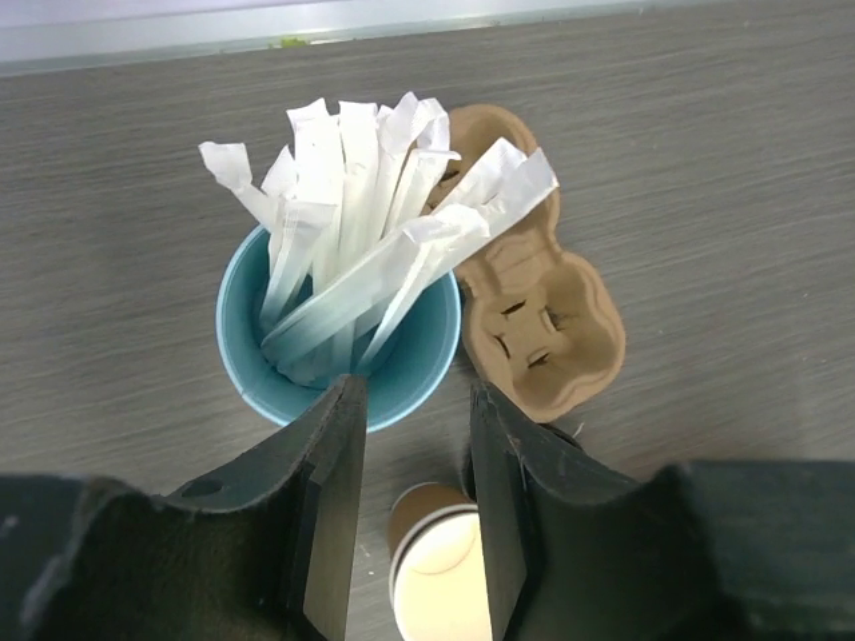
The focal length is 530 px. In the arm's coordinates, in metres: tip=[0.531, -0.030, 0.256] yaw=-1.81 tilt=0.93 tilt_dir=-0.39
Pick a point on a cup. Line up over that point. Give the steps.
Cup: at (414, 367)
Where the gripper would land: (354, 359)
Gap right in the picture ≈ 0.020 m
Gap up in the picture ≈ 0.000 m
Picture right, in the arm's axes = (cos(yaw), sin(yaw)) = (cos(-1.81), sin(-1.81)) = (-0.237, -0.972)
Picture up, in the arm's axes = (-sin(yaw), cos(yaw)) = (0.972, -0.237)
Move = gap right * picture right + gap up * picture up = 0.020 * (-0.237, -0.972) + 0.000 * (0.972, -0.237) = (-0.005, -0.019) m
Target = tip + move = (0.531, -0.030) + (-0.005, -0.019) = (0.526, -0.049) m
Distance to move = sqrt((-0.005)^2 + (-0.019)^2) = 0.01965 m
Lined up before moving (within 0.02 m)? 0.01965 < 0.02, so yes
